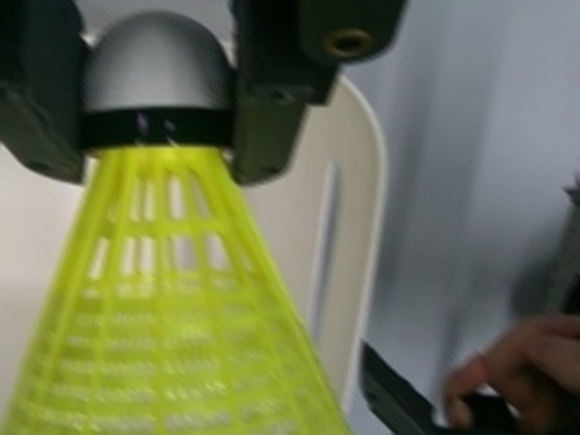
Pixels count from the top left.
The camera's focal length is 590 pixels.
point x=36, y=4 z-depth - 70 millimetres
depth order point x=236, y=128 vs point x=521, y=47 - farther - point x=521, y=47
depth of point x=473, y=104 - 318 millimetres
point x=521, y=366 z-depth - 293 millimetres
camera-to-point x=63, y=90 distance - 81 millimetres
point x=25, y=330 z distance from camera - 309 millimetres
